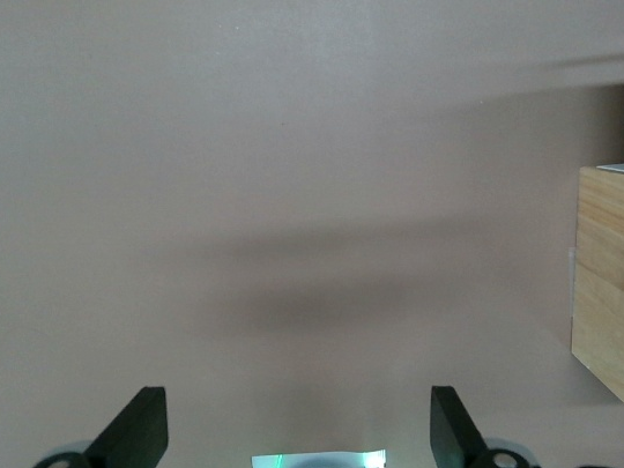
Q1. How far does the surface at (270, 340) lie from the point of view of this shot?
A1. 0.616 m

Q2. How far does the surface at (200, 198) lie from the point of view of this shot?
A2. 0.564 m

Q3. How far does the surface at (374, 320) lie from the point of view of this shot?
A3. 0.603 m

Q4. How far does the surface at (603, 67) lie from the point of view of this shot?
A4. 0.504 m

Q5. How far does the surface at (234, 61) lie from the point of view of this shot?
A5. 0.517 m

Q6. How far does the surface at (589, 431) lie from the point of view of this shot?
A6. 0.641 m

